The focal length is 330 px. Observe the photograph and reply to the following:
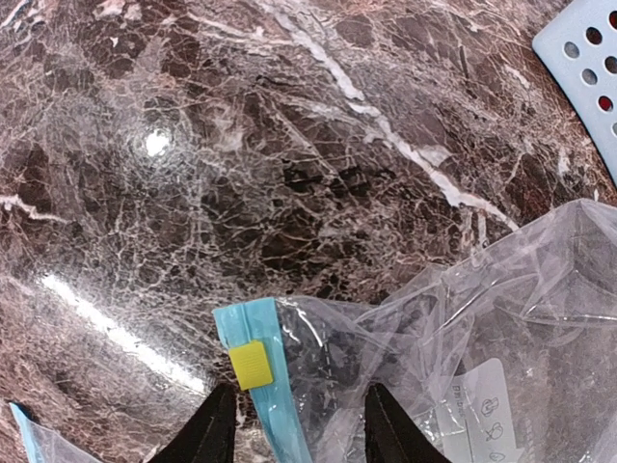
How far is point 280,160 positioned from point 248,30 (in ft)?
0.18

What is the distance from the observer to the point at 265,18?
0.11 metres

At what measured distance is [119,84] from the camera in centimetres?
10.9

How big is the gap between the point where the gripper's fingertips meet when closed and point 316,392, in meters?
0.02

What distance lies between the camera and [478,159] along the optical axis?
117mm

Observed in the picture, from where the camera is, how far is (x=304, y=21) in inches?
4.50

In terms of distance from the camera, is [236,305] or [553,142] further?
[553,142]

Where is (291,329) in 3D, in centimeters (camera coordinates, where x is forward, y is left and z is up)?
(11.0, 0.3, -3.3)

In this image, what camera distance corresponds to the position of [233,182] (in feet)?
0.36

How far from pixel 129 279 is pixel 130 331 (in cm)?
2.0

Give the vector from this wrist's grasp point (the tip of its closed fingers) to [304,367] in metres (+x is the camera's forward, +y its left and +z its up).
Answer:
(0.016, -0.001, 0.004)

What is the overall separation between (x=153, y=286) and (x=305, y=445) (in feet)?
0.27

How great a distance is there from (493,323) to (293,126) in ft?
0.36

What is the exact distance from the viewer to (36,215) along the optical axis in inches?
4.15

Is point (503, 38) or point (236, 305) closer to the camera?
point (236, 305)

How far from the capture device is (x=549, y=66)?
115mm

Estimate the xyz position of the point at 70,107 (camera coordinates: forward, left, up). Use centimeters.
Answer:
(10.7, 9.5, 5.1)

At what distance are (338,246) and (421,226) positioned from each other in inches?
1.26

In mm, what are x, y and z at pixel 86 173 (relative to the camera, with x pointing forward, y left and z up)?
(107, 82, 23)

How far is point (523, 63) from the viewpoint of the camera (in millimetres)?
121

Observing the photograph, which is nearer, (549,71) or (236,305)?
(236,305)

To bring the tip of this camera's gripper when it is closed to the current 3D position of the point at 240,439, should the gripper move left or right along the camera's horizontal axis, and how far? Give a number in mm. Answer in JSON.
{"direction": "left", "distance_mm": 23}

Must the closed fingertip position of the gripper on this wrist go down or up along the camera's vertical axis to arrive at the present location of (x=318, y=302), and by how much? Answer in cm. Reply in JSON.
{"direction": "up", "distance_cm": 2.8}

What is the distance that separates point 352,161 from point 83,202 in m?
0.10

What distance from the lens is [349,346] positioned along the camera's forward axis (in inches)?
4.39
